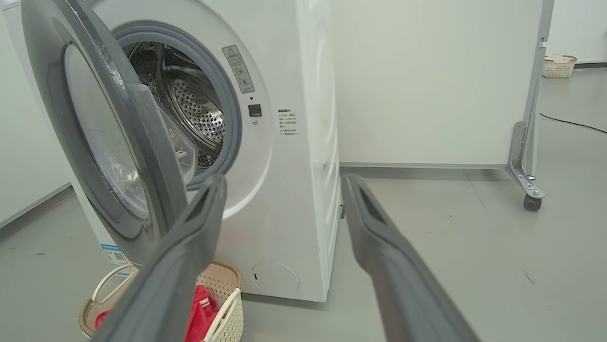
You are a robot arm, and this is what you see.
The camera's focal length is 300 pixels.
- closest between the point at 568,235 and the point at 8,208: The point at 568,235
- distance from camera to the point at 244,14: 44.7 cm
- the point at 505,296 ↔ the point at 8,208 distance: 162.8 cm
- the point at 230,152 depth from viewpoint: 56.9 cm
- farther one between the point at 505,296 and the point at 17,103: The point at 17,103
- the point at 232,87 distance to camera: 51.9 cm
